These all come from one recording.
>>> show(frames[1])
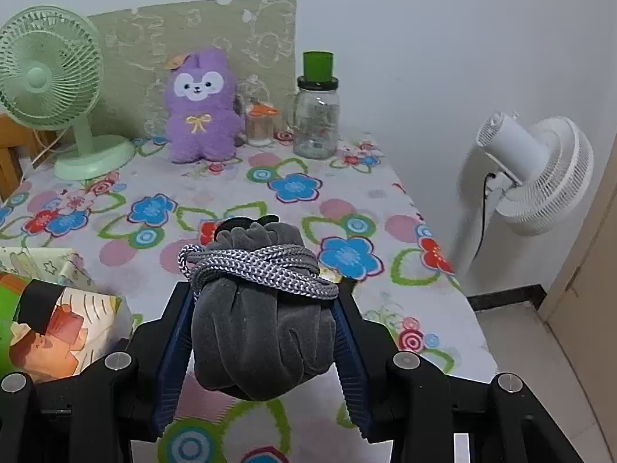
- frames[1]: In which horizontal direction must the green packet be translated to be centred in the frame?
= right
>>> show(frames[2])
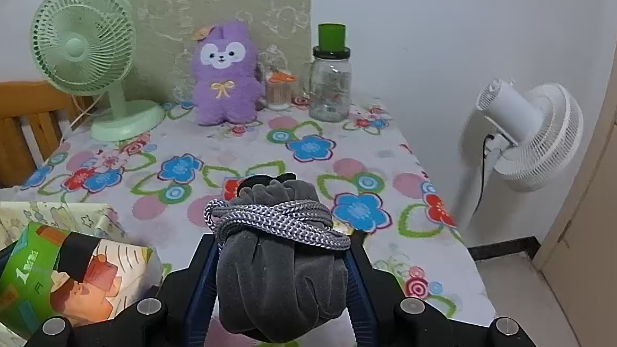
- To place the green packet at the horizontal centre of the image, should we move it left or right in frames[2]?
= right
